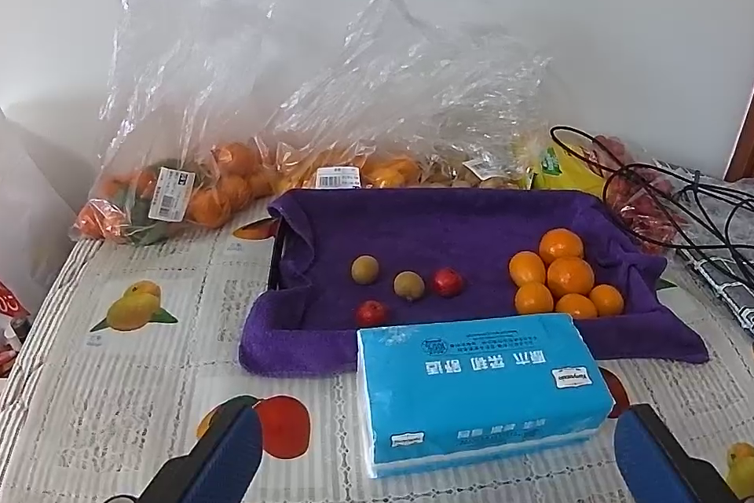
[request] Where is the blue tissue pack vertically in the frame compared to the small red fruit at (444, 282), up or down?
[reply] down
[request] Using the half-hidden orange fruit at (558, 244) as the baseline, is the blue tissue pack farther from the camera or closer to it?
[reply] closer
[request] In the picture, would the half-hidden orange fruit at (558, 244) be moved right or left to get to the purple towel at (318, 233)?
[reply] left
[request] Which side of the image would the half-hidden orange fruit at (558, 244) move toward on its way to the small red fruit at (444, 282), the left or the right?
[reply] left
[request] in this photo, which way does the purple towel at (318, 233) have to slide to end up at the blue tissue pack: right or left?
[reply] right
